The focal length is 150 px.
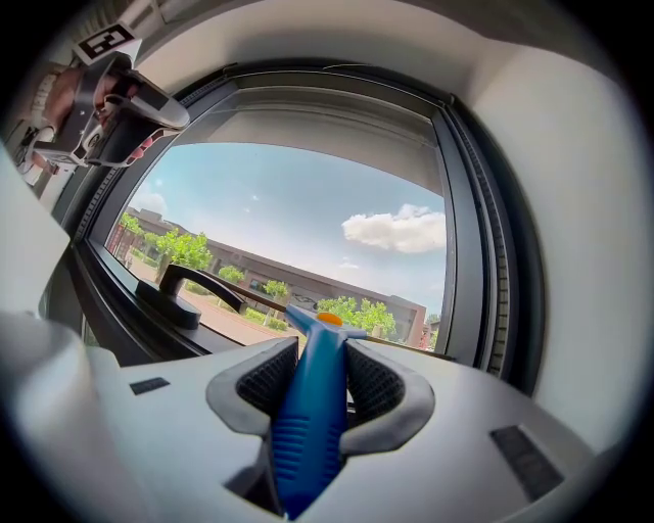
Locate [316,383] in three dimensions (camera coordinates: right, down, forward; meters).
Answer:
(-0.004, 0.062, 0.067)

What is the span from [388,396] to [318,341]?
53 mm

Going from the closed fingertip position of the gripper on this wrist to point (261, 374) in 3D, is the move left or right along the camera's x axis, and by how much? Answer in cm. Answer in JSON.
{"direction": "left", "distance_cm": 2.2}

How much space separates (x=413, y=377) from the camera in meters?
0.049

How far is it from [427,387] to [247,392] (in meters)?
0.071

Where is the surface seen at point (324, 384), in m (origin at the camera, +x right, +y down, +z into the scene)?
(0.000, 0.062, 0.067)

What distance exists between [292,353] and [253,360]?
0.105 ft

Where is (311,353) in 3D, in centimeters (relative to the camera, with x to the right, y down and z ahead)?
(-0.8, 5.4, 8.4)

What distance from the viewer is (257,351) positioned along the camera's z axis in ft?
0.221

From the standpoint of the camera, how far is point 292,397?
6.1 cm

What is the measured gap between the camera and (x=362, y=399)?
0.228 ft

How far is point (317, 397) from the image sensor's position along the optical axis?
6.0 centimetres

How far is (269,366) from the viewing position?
63 mm

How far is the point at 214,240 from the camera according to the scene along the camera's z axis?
52.31 inches

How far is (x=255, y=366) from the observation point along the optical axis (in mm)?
56

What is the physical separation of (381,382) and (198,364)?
8.2 centimetres

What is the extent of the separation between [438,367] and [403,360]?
0.060 feet

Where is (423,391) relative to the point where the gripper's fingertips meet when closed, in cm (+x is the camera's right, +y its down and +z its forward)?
(4.2, -0.7, -6.7)

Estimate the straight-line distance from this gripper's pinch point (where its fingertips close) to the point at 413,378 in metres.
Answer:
0.072

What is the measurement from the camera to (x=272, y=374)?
6.5 centimetres

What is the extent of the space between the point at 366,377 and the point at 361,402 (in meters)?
0.020
